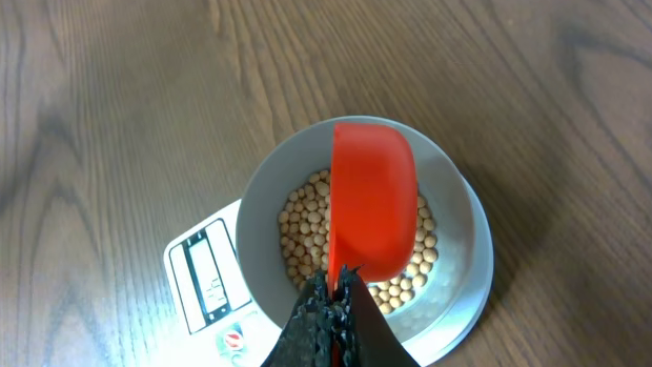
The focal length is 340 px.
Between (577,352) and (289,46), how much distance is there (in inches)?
12.55

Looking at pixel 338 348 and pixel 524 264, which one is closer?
pixel 338 348

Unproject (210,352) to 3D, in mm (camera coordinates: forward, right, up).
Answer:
(232, -79, -116)

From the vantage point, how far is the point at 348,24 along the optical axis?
31.7cm

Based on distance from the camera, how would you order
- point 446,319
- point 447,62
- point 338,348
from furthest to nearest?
point 447,62 > point 446,319 > point 338,348

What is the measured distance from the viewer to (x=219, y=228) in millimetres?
254

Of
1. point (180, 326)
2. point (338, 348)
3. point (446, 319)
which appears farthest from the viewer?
point (180, 326)

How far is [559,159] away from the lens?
236 millimetres

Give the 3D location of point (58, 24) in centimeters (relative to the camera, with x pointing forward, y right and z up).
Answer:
(42.5, -33.9, 20.1)

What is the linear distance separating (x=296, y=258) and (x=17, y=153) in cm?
36.3

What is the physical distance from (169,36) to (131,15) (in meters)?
0.07

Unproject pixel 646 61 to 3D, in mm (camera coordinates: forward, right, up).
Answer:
(244, 229, 87)

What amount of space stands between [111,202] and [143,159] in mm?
48

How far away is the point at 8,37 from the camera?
1.446 ft

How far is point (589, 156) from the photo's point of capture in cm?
23.2

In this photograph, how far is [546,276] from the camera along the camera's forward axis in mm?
215

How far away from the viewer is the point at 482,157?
24.8cm

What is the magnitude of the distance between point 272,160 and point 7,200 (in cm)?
33.5

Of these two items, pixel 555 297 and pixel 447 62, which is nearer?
pixel 555 297

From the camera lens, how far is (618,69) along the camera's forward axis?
246 mm

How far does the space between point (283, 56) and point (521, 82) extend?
0.20m

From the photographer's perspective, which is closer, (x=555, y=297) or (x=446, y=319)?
(x=446, y=319)

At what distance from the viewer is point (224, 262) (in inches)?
9.69
